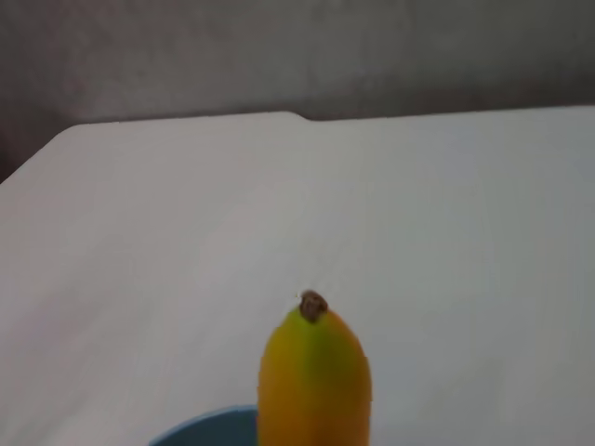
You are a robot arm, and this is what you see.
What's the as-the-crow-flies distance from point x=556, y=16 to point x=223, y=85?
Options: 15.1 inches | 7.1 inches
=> 15.1 inches
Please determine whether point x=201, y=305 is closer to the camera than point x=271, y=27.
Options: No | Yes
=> Yes
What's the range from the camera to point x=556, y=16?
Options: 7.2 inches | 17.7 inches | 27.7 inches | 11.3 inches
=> 17.7 inches
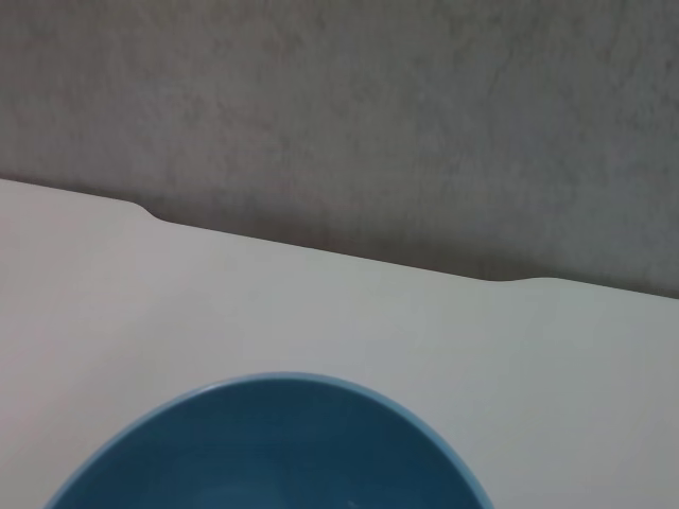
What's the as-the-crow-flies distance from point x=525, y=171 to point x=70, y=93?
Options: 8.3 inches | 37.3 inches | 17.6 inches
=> 17.6 inches
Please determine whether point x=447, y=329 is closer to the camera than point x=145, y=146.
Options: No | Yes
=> Yes
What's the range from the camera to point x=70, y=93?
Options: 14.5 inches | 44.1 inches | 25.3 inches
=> 25.3 inches
